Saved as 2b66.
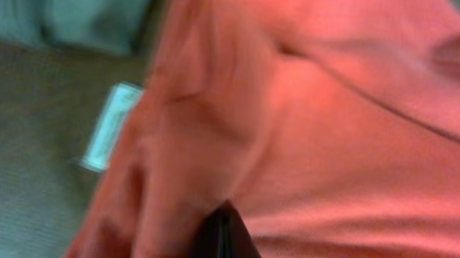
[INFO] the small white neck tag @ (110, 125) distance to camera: 10.2 cm
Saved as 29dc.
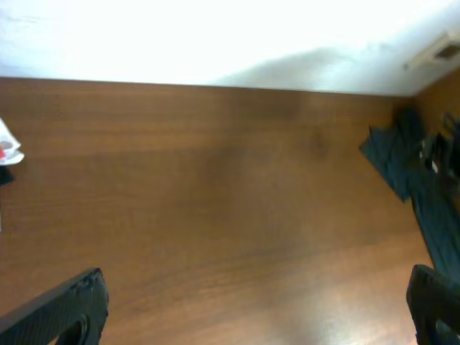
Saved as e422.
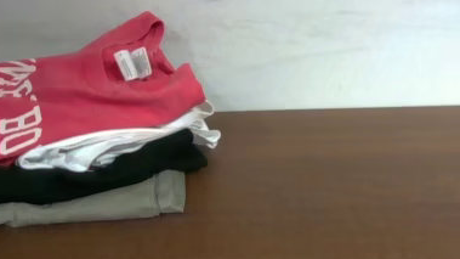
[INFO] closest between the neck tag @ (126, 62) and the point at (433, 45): the neck tag @ (126, 62)
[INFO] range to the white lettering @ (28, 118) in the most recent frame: 40.3 cm
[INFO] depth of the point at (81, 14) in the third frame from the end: 9.1 cm
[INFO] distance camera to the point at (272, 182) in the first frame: 11.0 cm
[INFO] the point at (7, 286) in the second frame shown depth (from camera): 45.4 cm
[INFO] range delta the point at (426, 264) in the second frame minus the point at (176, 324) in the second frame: 24.5 cm
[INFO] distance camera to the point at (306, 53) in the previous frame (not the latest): 65.5 cm
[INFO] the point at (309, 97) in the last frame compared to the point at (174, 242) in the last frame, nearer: the point at (174, 242) in the last frame
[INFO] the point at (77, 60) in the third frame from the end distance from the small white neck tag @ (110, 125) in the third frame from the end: 3.0 cm
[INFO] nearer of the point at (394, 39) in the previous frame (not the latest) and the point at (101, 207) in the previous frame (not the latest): the point at (101, 207) in the previous frame (not the latest)
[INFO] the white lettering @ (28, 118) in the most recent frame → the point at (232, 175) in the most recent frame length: 22.1 cm
